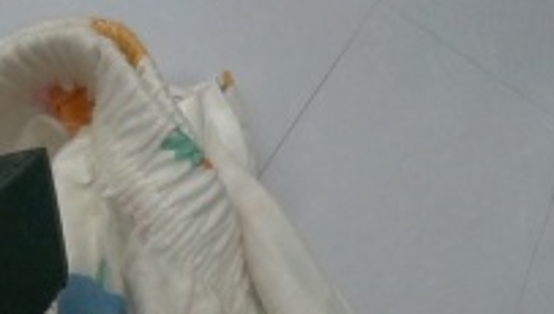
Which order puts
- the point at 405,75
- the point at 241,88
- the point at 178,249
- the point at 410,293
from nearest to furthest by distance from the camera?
1. the point at 178,249
2. the point at 410,293
3. the point at 241,88
4. the point at 405,75

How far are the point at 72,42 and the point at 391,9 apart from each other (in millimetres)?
136

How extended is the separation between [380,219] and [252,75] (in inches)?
2.49

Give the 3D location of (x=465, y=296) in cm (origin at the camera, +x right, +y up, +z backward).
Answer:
(5.9, -4.4, -18.0)

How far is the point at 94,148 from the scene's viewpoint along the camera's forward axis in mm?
127

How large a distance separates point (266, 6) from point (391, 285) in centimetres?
10.6

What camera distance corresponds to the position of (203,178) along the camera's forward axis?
123 millimetres

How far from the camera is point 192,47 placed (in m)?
0.199

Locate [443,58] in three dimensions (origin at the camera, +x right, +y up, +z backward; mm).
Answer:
(63, 37, -227)

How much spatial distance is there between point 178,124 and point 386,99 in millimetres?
105

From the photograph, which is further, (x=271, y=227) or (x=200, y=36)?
(x=200, y=36)

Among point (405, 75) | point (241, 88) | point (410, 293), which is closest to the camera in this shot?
point (410, 293)

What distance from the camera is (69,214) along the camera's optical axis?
0.397 feet

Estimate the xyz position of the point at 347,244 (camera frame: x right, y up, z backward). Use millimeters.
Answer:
(22, -27, -178)

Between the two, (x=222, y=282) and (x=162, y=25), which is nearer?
(x=222, y=282)

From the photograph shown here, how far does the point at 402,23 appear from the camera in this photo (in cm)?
23.0

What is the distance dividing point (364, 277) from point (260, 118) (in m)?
0.060

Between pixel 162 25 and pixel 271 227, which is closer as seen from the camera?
pixel 271 227

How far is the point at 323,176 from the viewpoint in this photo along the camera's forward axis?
188mm

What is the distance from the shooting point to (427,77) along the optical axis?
220 millimetres

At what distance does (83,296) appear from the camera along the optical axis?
0.371 ft

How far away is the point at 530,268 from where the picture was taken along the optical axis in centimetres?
19.1

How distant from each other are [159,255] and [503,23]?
18.9cm
